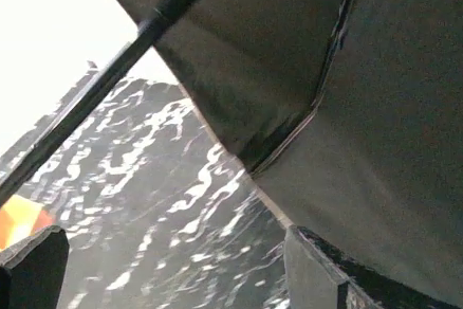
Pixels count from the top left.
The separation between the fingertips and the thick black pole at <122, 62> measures 0.106 m.
